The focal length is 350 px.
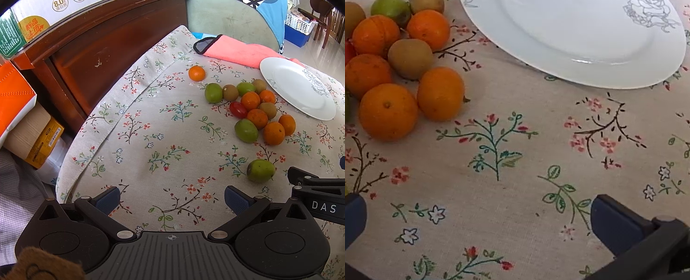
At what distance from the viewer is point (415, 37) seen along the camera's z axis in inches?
8.72

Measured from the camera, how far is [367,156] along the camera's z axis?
19.0 centimetres

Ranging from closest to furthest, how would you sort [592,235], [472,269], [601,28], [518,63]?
[472,269] < [592,235] < [518,63] < [601,28]

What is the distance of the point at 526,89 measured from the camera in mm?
232

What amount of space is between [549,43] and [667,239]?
20.0cm

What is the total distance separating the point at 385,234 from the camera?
17.0 centimetres

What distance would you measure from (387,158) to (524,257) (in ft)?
0.315

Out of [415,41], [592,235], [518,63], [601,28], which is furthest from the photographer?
[601,28]

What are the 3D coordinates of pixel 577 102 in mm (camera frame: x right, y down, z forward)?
(41, -25, 232)

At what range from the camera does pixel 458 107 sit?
19.9 cm

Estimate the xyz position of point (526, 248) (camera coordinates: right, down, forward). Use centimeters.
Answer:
(0.6, 5.8, 18.0)

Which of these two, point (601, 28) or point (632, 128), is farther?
point (601, 28)

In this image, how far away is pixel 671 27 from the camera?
0.285 meters

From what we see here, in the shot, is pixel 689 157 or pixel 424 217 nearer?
pixel 424 217

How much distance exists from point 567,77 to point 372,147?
13.3 centimetres

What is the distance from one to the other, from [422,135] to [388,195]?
43 millimetres

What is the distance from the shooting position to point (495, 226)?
0.600 feet

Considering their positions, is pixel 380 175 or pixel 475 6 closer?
pixel 380 175

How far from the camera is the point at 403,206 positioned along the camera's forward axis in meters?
0.180

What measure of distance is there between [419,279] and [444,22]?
16.7 centimetres

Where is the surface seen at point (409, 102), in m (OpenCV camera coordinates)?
(-0.060, -0.021, 0.185)

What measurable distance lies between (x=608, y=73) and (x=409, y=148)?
146 mm

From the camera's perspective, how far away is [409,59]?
0.208 metres
